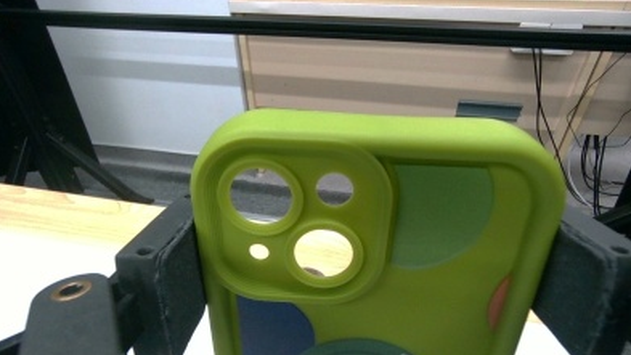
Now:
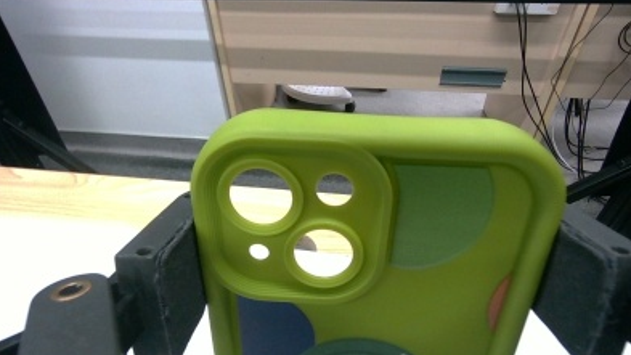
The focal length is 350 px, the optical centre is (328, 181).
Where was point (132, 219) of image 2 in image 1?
hidden
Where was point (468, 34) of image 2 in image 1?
[484, 70]
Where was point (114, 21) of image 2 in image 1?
[151, 47]
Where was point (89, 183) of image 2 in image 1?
[131, 212]
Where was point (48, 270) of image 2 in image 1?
hidden
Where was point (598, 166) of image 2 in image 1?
[613, 201]
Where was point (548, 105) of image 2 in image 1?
[563, 140]
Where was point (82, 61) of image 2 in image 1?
[120, 82]
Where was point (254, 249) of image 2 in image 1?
moved
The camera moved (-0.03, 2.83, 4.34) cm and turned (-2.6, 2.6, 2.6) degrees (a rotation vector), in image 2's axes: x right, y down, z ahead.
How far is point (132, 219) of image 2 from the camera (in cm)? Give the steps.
Match in image 1: hidden, so can't triangulate
Depth ≈ 32.3 cm
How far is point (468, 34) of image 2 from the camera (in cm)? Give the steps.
Match in image 1: (484, 70)
Lens distortion: small
With the camera's turn undone = (484, 70) rotated by (2.6, -2.6, -2.6) degrees = (462, 48)
Disparity in y = 48 − 34 = 14 px
Pixels from centre = 48 − 181 = -133 px
Depth = (focal length × move down − pixels from centre × move ahead) ÷ disparity = (350 × 2.83 − (-133) × 4.34) ÷ 14 = (990.5 − (-577.22)) ÷ 14 = 1567.72 ÷ 14 = 112.0 cm
